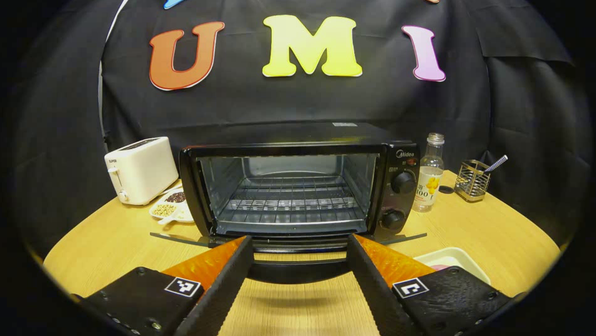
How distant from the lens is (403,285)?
6.5 cm

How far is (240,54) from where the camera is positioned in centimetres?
54.2

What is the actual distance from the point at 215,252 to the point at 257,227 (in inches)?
7.93

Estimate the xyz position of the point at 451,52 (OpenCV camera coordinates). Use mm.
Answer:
(660, -549, 514)

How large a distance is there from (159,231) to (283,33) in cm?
73.4

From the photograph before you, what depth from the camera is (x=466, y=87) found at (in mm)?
562

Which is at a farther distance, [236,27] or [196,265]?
[236,27]

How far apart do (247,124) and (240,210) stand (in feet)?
1.230

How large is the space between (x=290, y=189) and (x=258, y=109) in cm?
33.8

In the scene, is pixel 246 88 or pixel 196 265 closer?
pixel 196 265

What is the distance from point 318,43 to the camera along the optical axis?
542 millimetres

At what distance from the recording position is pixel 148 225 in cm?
33.8

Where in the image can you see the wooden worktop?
(468, 227)

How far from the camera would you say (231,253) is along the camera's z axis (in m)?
0.118

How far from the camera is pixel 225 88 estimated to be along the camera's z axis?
0.579 m

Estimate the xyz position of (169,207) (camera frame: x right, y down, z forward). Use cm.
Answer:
(-30.5, 11.0, 39.4)

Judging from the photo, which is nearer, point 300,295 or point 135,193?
point 300,295

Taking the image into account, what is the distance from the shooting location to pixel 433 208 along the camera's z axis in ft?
1.242
